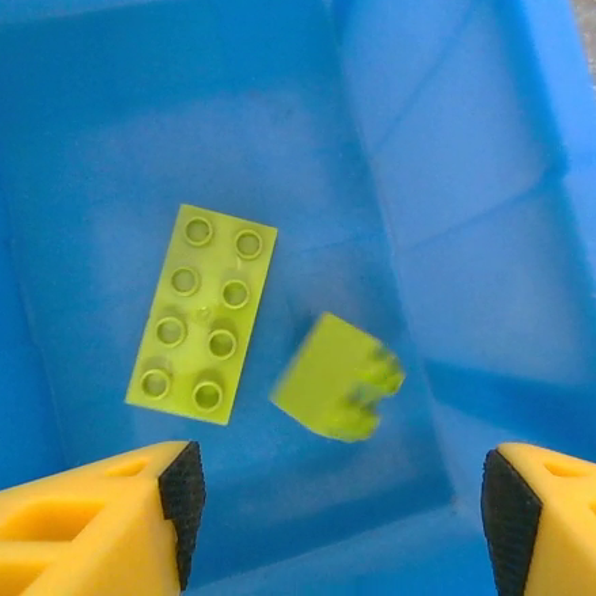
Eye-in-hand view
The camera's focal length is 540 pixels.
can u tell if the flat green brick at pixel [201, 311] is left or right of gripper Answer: Left.
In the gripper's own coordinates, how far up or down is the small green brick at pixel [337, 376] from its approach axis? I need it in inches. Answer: 1.2 in down.
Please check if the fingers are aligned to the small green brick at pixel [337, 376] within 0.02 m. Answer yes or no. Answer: No.
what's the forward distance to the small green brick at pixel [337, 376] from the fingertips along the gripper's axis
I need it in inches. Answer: Approx. 2.6 in.
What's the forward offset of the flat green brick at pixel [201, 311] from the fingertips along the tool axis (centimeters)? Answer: Approx. 7.5 cm.
